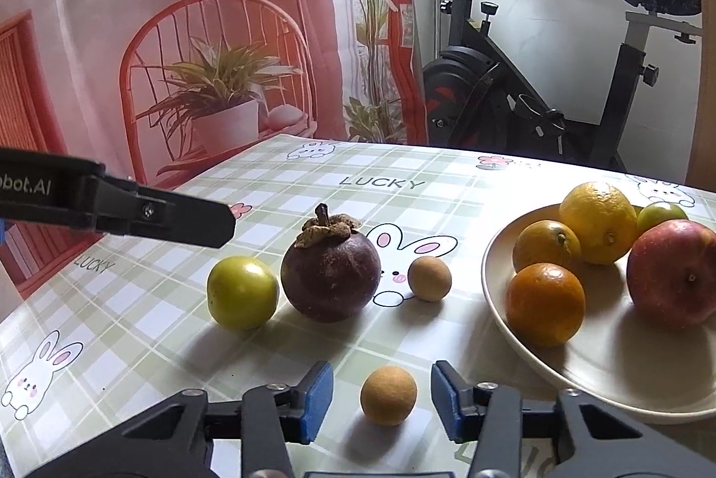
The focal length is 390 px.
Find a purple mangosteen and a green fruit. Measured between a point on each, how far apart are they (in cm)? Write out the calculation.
Purple mangosteen: pixel (331, 278), depth ≈ 20.5 cm
Green fruit: pixel (242, 291), depth ≈ 21.2 cm
Offset across the image ≈ 5.4 cm
Depth offset = 21.2 - 20.5 = 0.7 cm
Total distance = sqrt(offset across the image^2 + depth offset^2) = sqrt(5.4^2 + 0.7^2) = 5.4 cm
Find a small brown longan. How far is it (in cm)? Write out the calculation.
Position in the image: (430, 279)
Edges: (429, 255), (429, 302)
Span in pixels = 302 - 255 = 47 px
Real span ≈ 2.8 cm
Depth = focal length * real span / span in pixels = 390 * 2.8 / 47 = 23.2 cm
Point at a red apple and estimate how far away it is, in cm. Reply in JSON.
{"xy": [681, 272], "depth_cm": 15.0}
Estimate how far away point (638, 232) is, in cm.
21.6
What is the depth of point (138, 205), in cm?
10.5
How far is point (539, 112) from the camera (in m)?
0.792
